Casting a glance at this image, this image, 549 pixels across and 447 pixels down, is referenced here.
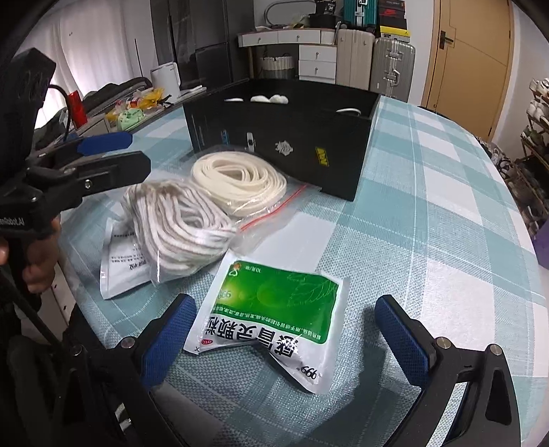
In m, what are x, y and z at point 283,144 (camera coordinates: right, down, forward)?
(0.007, -0.064, 0.168)

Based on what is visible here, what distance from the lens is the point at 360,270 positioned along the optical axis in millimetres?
130

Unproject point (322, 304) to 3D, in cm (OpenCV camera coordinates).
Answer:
(2.5, 4.3, 10.8)

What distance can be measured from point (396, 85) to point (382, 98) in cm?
137.5

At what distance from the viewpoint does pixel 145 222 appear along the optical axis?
0.119 meters

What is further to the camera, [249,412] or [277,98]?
[277,98]

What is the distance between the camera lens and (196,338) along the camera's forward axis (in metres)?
0.102

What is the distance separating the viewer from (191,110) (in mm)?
185

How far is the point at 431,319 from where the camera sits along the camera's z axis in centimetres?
10.1

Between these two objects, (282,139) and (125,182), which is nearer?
(125,182)

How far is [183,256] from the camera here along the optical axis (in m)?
0.109

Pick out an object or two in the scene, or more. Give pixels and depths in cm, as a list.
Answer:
- green-and-white sachet (275, 310): 10.4 cm
- table (435, 210): 16.5 cm

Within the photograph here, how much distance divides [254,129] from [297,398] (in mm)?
189

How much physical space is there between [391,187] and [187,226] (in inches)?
7.17

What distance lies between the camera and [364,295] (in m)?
0.118

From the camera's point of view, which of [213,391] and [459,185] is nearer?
[213,391]

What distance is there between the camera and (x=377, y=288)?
0.396 feet

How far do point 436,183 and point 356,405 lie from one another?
9.18 inches
